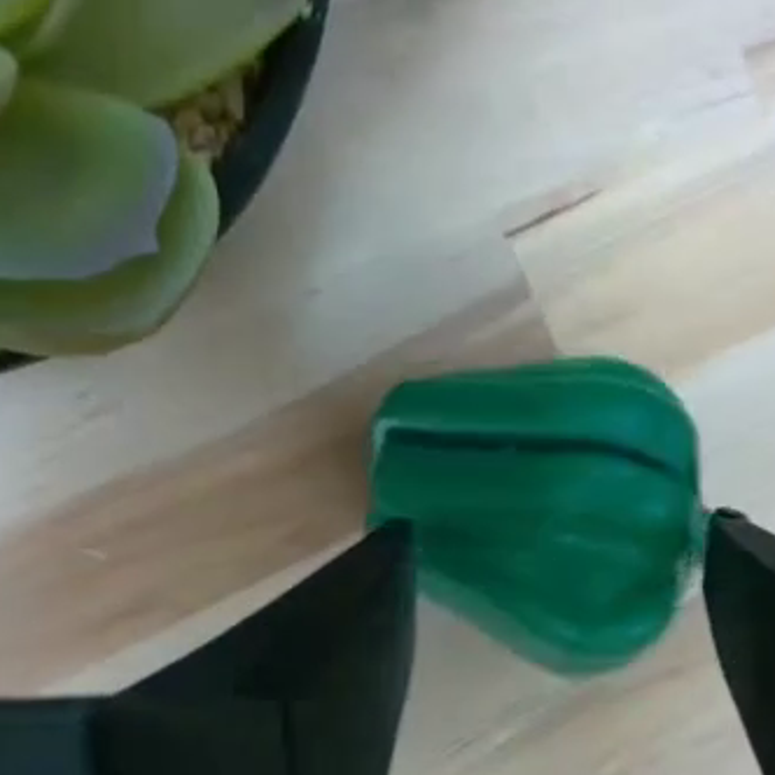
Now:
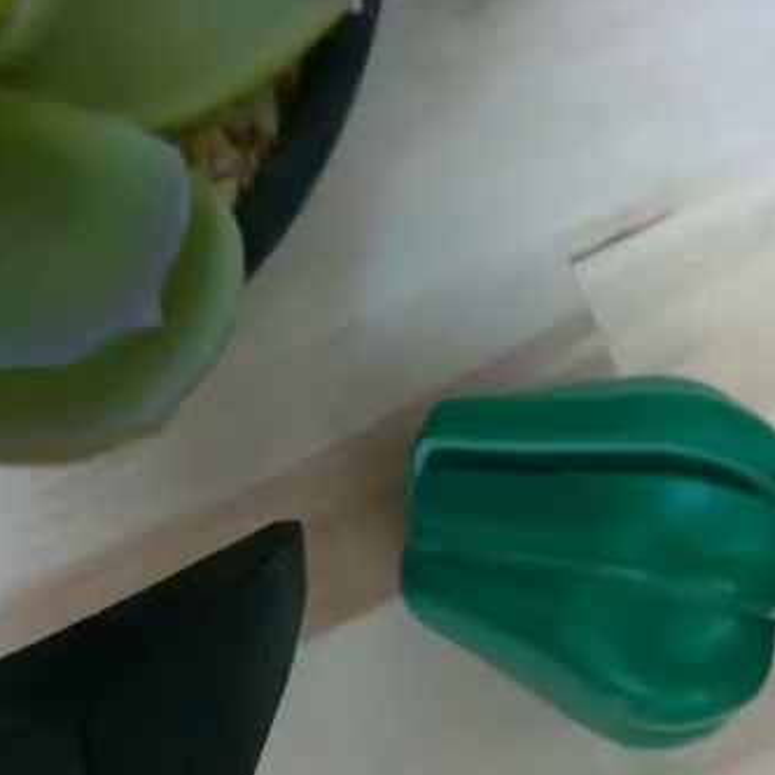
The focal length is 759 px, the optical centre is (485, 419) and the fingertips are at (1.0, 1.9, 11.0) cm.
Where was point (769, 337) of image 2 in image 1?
[685, 305]
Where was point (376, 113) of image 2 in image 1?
[331, 100]
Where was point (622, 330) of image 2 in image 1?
[554, 298]
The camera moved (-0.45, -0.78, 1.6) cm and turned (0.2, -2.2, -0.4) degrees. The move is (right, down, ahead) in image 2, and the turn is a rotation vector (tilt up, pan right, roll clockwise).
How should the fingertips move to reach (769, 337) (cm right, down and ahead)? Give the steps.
Same point in image 1: (685, 305)
Lens distortion: small
Without the rotation = (685, 305) rotated by (-0.2, 2.2, 0.4) degrees = (717, 308)
Disparity in x = 717 - 769 = -52 px
Pixels from centre = 717 - 485 = 232 px
Depth = (focal length · move right - pixels from centre · move ahead) / disparity = (759 · (-0.45) - 232 · 1.6) / (-52) = (-341.55 - 371.2) / (-52) = -712.75 / (-52) = 13.7 cm
Right of the camera = (x - centre x) · depth / focal length = (769 - 485) · 13.7 / 759 = 5.1 cm
Down from the camera = (y - centre y) · depth / focal length = (337 - 419) · 13.7 / 759 = -1.5 cm
From the fingertips = (right, down, depth) - fingertips = (5.1, -1.5, 13.7) - (1.0, 1.9, 11.0) = (4.1, -3.4, 2.7) cm
Is that point where the fingertips would close? no
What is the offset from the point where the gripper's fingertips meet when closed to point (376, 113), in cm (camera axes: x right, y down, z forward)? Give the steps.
Same point in image 1: (331, 100)
Lens distortion: small
Without the rotation = (331, 100) rotated by (-0.2, 2.2, 0.4) degrees = (364, 104)
Disparity in x = 364 - 376 = -12 px
Pixels from centre = 364 - 485 = -121 px
Depth = (focal length · move right - pixels from centre · move ahead) / disparity = (759 · (-0.45) - (-121) · 1.6) / (-12) = (-341.55 - (-193.6)) / (-12) = -147.95 / (-12) = 12.3 cm
Right of the camera = (x - centre x) · depth / focal length = (376 - 485) · 12.3 / 759 = -1.8 cm
Down from the camera = (y - centre y) · depth / focal length = (113 - 419) · 12.3 / 759 = -5.0 cm
From the fingertips = (right, down, depth) - fingertips = (-1.8, -5.0, 12.3) - (1.0, 1.9, 11.0) = (-2.8, -6.9, 1.3) cm
Is that point where the fingertips would close? no
